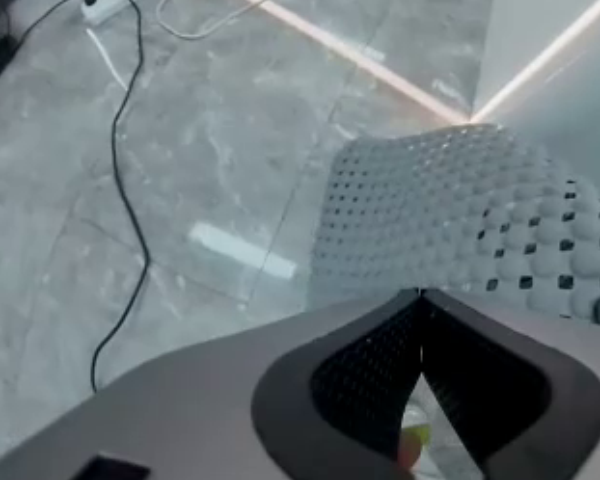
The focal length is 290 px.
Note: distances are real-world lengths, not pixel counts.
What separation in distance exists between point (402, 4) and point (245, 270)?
841mm

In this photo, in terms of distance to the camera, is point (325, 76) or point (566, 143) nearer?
point (566, 143)

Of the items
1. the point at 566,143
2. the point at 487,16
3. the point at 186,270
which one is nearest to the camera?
the point at 566,143

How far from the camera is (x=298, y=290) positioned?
56.9 cm

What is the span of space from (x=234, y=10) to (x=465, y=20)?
0.729 meters

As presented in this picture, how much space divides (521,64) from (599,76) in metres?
0.223

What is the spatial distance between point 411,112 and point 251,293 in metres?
0.522

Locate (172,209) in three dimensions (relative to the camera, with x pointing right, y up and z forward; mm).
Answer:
(-242, 49, 585)

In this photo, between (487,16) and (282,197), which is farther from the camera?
(487,16)

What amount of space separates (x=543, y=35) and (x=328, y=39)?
1.706 ft

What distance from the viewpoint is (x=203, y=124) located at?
0.604 metres

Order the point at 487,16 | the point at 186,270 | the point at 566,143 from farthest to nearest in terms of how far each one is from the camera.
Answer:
the point at 487,16 → the point at 186,270 → the point at 566,143

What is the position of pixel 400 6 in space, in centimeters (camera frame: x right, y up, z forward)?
(25.1, 69.1, 65.3)

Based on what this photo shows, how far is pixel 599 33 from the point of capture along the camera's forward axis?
0.190 metres

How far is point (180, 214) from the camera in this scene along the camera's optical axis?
584 millimetres

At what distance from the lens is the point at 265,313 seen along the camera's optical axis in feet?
1.857

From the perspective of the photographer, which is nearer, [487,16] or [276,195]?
[276,195]

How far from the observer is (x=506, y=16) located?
1.718 ft

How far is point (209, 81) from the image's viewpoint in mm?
615

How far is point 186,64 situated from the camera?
2.034ft

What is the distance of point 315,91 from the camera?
0.613 metres

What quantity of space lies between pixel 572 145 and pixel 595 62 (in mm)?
172

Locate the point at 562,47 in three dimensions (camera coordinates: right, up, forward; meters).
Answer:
(0.413, 0.303, 0.270)
